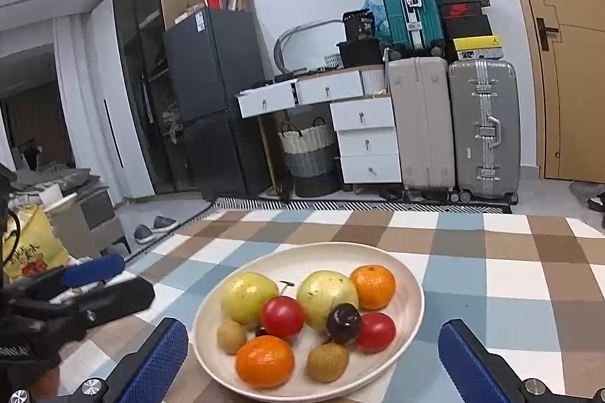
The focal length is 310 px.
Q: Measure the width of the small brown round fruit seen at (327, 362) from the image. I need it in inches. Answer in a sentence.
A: The span of the small brown round fruit seen at (327, 362) from edge to edge is 1.3 in.
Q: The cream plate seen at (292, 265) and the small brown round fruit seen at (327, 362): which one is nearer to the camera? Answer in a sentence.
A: Of the cream plate seen at (292, 265) and the small brown round fruit seen at (327, 362), the lower depth value goes to the small brown round fruit.
